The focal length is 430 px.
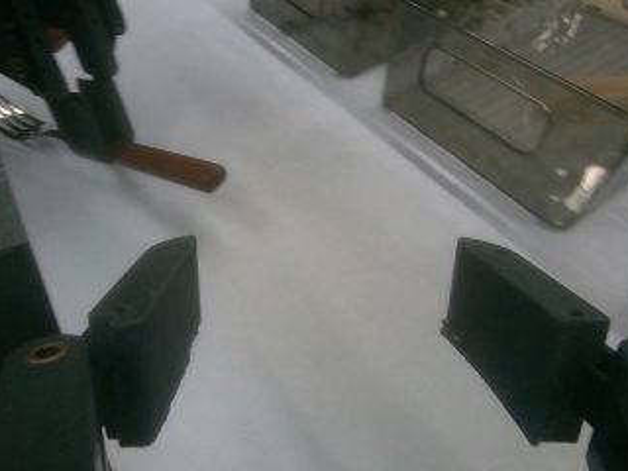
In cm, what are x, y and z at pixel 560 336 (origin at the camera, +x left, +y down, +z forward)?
(-3.9, 1.6, 7.0)

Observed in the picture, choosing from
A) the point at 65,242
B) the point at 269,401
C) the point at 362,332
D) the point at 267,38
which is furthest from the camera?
the point at 267,38

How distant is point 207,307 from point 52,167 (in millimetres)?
151

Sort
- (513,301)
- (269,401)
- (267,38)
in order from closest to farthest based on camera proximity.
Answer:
1. (513,301)
2. (269,401)
3. (267,38)

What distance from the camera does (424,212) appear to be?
0.250m

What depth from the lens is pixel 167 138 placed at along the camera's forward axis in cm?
28.5

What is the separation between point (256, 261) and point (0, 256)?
11.27 inches

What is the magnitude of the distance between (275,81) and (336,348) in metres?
0.218

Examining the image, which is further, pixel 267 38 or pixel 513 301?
pixel 267 38

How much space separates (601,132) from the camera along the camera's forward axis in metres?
0.198

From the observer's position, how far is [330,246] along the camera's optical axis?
23.4 cm

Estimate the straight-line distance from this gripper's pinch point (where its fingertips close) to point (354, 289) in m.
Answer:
0.109

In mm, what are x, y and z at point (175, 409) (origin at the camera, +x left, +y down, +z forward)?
(59, 74, 178)

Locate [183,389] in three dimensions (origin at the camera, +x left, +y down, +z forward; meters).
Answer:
(0.057, 0.068, 0.183)

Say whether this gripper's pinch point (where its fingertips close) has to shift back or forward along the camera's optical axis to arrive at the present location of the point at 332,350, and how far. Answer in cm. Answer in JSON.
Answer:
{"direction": "forward", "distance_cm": 8.5}

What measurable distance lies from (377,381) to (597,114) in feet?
0.500

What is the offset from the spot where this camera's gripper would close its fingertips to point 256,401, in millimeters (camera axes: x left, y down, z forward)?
(26, 65, 69)

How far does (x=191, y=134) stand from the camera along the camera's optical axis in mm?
287

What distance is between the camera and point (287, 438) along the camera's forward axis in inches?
6.82

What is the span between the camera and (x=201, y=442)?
170 mm

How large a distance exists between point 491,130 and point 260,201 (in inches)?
5.39

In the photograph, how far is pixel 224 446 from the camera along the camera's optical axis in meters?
0.170

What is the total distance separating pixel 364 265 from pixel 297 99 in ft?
0.496

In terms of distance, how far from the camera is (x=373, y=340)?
0.660 feet

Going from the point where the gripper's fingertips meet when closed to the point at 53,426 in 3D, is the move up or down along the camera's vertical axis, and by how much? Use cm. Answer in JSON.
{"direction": "down", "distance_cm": 1.6}

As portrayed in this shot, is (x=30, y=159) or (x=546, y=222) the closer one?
(x=546, y=222)

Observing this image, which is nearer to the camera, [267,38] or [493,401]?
[493,401]
